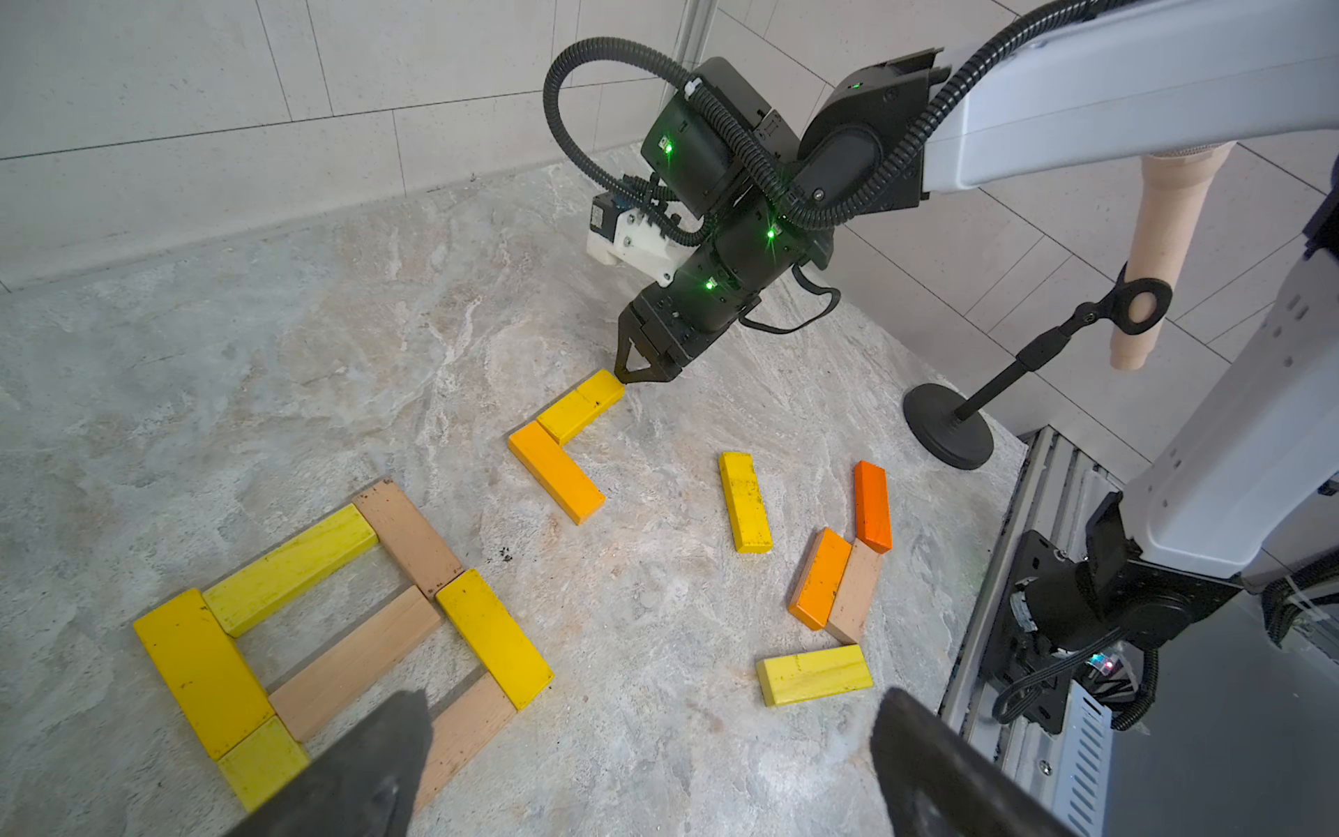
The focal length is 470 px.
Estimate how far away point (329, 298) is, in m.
0.420
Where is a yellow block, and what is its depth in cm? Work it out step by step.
Pixel: (248, 597)
Edge pixels: (277, 547), (305, 590)
Span in pixels = sqrt((305 - 277)^2 + (590 - 547)^2) = 51 px
Actual span ≈ 3.2 cm
Distance = focal length * actual span / span in pixels = 470 * 3.2 / 51 = 29.5 cm
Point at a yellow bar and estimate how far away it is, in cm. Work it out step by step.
Pixel: (192, 652)
Edge pixels: (163, 604), (245, 737)
Span in pixels = sqrt((245 - 163)^2 + (737 - 604)^2) = 156 px
Actual span ≈ 8.8 cm
Distance = focal length * actual span / span in pixels = 470 * 8.8 / 156 = 26.5 cm
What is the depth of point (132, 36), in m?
0.328
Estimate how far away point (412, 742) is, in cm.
8.6
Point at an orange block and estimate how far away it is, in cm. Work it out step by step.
Pixel: (825, 565)
Edge pixels: (804, 622), (838, 535)
Span in pixels = sqrt((838 - 804)^2 + (622 - 535)^2) = 93 px
Actual span ≈ 8.4 cm
Distance = focal length * actual span / span in pixels = 470 * 8.4 / 93 = 42.5 cm
